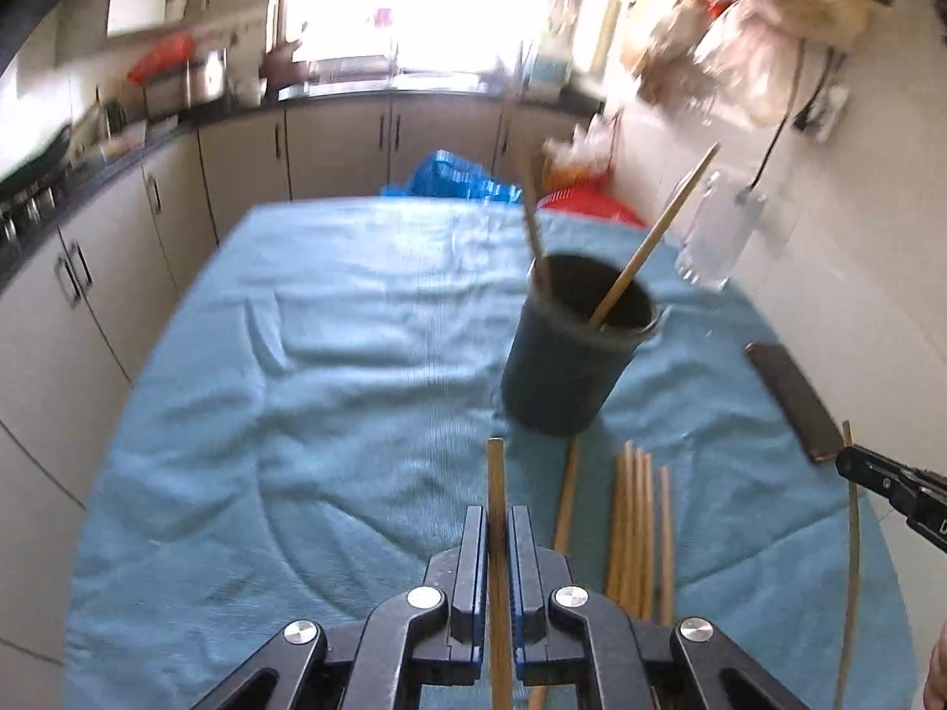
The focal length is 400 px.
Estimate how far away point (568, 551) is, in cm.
22.9
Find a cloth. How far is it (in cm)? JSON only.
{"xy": [296, 454], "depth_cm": 23.6}
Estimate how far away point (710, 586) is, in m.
0.22
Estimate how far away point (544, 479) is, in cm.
25.9
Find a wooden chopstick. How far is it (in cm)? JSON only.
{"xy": [499, 699], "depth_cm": 10.4}
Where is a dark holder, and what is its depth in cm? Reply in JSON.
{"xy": [564, 366], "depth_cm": 24.9}
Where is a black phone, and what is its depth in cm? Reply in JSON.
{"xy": [807, 416], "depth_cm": 34.4}
